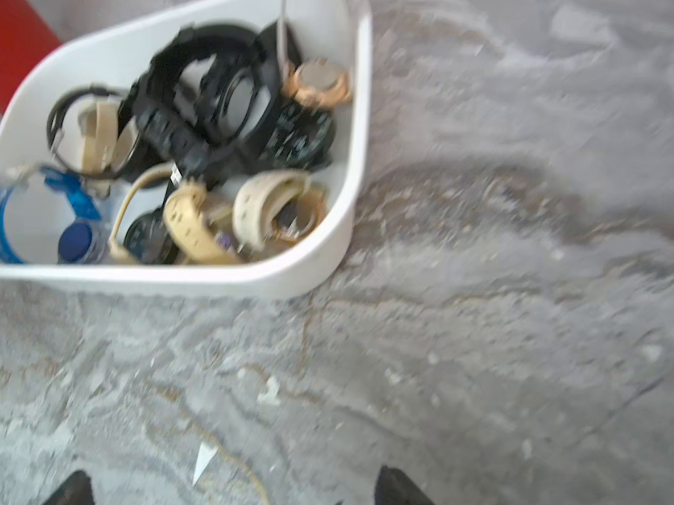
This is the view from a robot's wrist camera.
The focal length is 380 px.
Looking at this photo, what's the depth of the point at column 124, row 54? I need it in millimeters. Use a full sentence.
The distance between the lens and the point at column 124, row 54 is 250mm.
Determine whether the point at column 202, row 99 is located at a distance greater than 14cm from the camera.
Yes.
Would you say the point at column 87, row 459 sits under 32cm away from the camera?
Yes.
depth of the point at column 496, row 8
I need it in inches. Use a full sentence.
The point at column 496, row 8 sits 10.4in from the camera.
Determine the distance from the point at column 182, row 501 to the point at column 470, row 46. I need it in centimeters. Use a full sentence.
Going straight from the point at column 182, row 501 to the point at column 470, row 46 covers 29.0cm.
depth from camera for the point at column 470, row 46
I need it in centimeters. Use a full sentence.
The estimated depth of the point at column 470, row 46 from the camera is 25.8cm.
